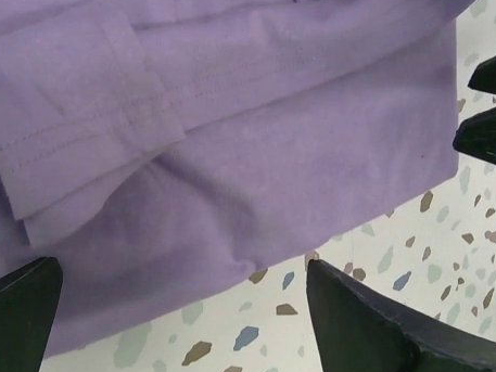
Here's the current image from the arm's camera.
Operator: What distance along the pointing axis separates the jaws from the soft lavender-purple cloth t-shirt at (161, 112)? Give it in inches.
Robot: 2.2 in
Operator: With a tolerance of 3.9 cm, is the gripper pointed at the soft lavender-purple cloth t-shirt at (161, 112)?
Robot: yep
